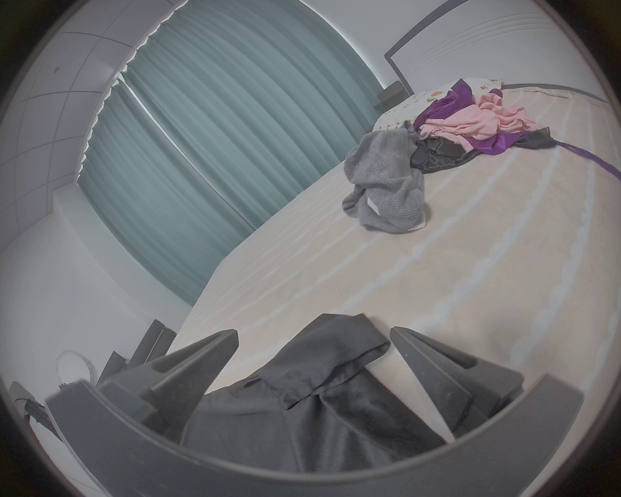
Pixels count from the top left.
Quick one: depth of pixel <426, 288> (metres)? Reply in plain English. It's about 0.15 m away.
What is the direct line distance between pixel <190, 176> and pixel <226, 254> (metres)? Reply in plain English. About 0.86 m.
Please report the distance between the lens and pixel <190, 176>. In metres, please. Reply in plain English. The depth is 1.26 m.
